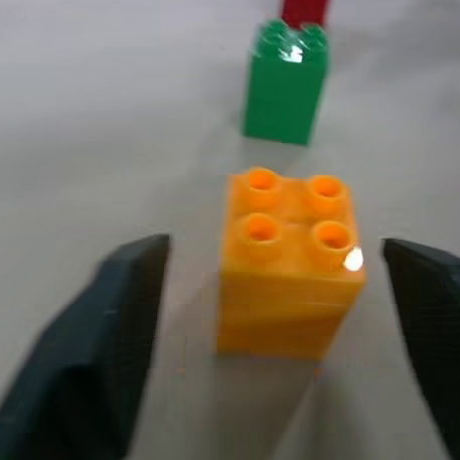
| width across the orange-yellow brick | 3 cm |
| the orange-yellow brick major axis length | 5 cm |
